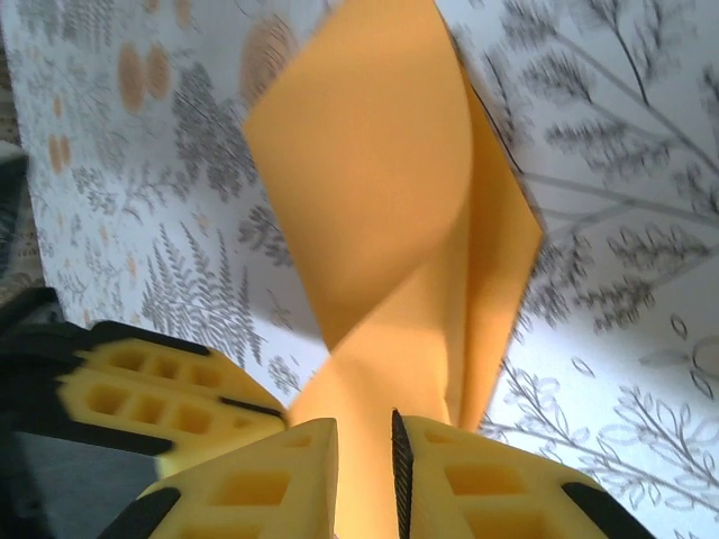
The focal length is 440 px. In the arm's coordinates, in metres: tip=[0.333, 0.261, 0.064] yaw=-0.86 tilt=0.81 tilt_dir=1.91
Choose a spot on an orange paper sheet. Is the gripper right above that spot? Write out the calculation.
Orange paper sheet: pixel (412, 233)
Where the gripper would land: (485, 368)
Gap right in the picture ≈ -0.027 m
Gap up in the picture ≈ 0.039 m
Picture right, in the arm's axes = (cos(yaw), sin(yaw)) = (cos(-0.86), sin(-0.86)) = (0.652, -0.758)
Picture up, in the arm's axes = (-sin(yaw), cos(yaw)) = (0.758, 0.652)
Move = gap right × picture right + gap up × picture up = -0.027 × (0.652, -0.758) + 0.039 × (0.758, 0.652) = (0.012, 0.046) m
Target = tip + move = (0.333, 0.261) + (0.012, 0.046) = (0.345, 0.307) m
Distance to move = √(0.012² + 0.046²) = 0.048 m
Lined up (within 0.02 m)? 0.048 ≥ 0.02, so no
